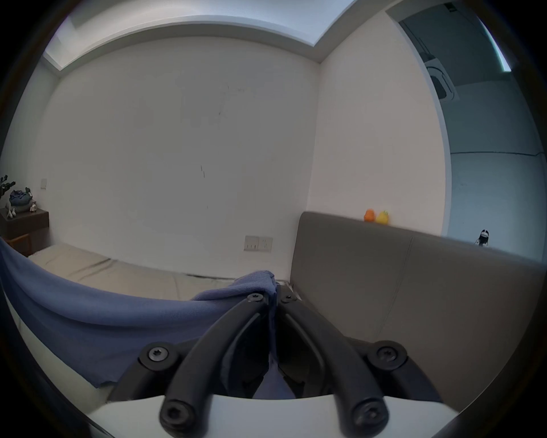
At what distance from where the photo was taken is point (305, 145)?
3.296 ft

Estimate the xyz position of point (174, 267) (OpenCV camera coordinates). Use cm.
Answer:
(-60.2, 29.2, 83.4)

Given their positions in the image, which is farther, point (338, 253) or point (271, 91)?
point (271, 91)

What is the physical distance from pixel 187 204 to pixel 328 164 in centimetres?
83.0

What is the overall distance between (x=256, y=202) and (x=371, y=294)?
755mm

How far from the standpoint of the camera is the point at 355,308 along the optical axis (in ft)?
1.480

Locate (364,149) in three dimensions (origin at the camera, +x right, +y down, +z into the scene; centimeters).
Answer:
(39.7, -30.5, 59.2)

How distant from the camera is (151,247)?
78.0 centimetres

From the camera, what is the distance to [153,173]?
74.5 cm

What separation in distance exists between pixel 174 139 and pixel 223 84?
19.33 inches

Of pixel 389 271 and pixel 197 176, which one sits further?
pixel 197 176

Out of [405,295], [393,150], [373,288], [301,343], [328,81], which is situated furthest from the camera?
[328,81]

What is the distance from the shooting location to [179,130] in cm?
76.1

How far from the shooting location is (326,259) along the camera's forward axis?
26.13 inches

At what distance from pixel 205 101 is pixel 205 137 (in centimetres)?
25.7

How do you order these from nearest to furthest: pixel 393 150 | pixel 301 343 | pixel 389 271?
pixel 301 343, pixel 389 271, pixel 393 150

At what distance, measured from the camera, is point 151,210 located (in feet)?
2.508

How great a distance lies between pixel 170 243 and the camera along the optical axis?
0.818 m

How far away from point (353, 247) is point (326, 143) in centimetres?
66.0

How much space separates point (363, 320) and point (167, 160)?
3.860 ft

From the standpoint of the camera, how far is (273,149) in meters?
0.945

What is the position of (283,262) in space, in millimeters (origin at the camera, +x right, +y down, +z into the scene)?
(63, 284, 1042)

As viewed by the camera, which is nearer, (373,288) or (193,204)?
(373,288)
